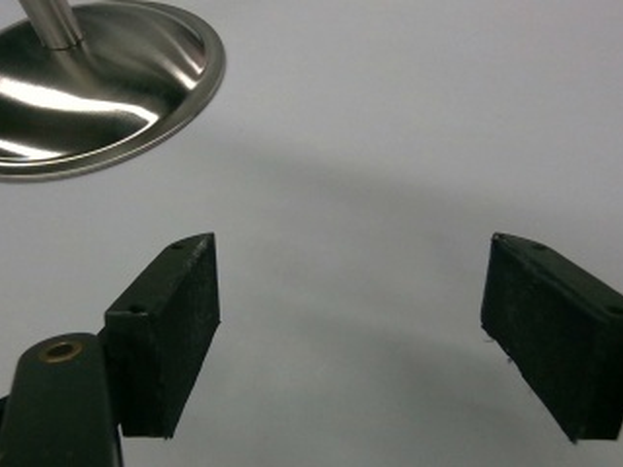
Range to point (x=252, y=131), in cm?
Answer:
18 cm
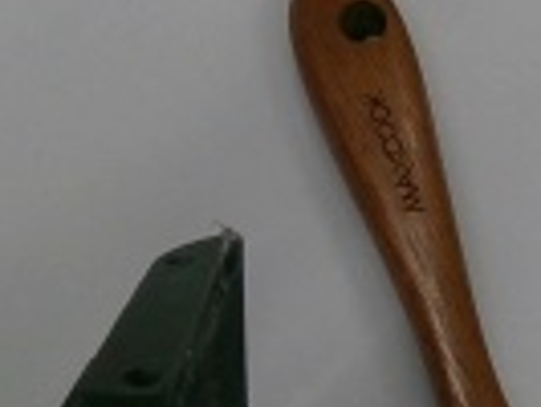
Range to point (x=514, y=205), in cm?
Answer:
17 cm
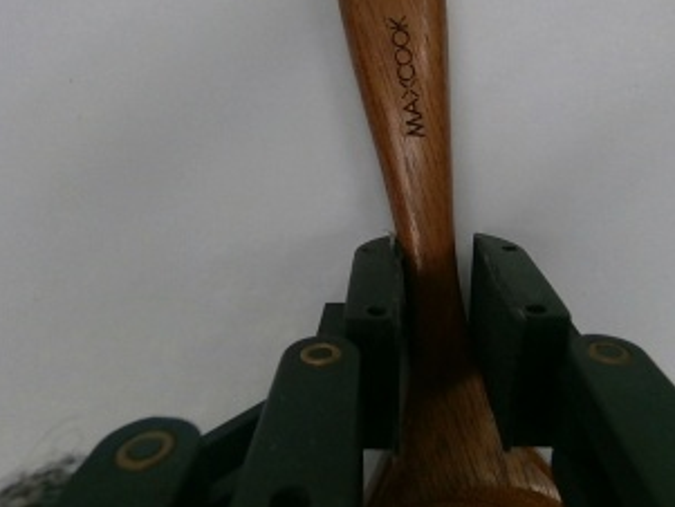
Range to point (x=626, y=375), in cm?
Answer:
6 cm
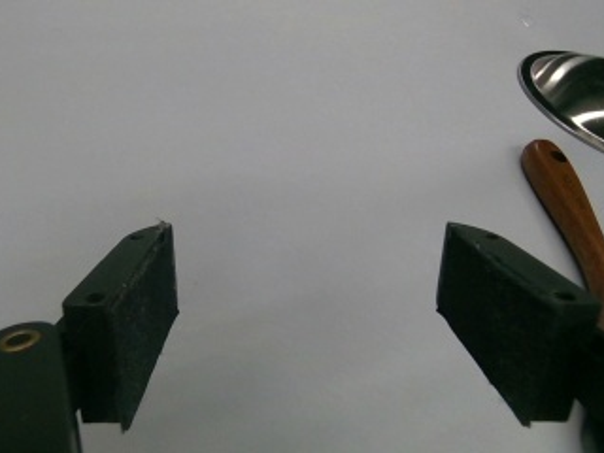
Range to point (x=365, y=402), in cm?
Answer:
14 cm
